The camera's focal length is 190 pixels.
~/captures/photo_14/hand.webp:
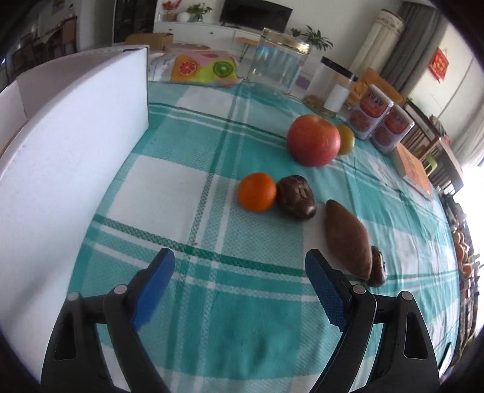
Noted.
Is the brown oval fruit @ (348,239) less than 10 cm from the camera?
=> No.
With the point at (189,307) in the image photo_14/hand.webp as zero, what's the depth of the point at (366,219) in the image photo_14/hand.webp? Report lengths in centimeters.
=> 9.1 cm.
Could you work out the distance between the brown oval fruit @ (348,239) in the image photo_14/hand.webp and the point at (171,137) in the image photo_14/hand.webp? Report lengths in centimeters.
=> 20.8 cm.
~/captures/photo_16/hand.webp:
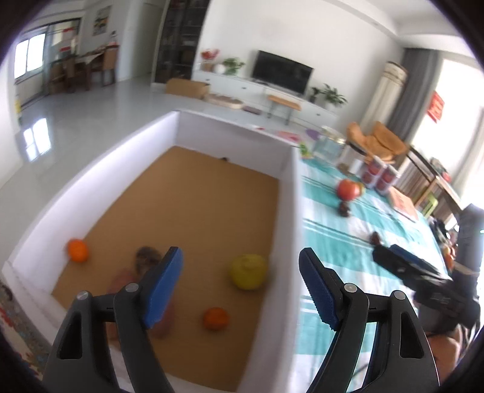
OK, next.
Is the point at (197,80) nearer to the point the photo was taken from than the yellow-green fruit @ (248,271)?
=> No.
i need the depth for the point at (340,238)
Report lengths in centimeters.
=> 36.5 cm.
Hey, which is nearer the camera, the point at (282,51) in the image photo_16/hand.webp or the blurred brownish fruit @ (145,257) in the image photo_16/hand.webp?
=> The blurred brownish fruit @ (145,257) in the image photo_16/hand.webp.
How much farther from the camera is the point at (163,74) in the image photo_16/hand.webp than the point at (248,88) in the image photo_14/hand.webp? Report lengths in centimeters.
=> 216.1 cm.
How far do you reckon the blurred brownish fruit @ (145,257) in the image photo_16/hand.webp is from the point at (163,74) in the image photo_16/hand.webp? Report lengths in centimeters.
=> 337.5 cm.
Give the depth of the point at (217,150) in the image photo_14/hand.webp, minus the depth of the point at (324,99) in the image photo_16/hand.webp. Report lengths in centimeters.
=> -214.2 cm.
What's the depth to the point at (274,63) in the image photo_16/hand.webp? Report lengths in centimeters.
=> 218.5 cm.
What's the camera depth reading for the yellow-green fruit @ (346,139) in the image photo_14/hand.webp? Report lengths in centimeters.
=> 23.1 cm.
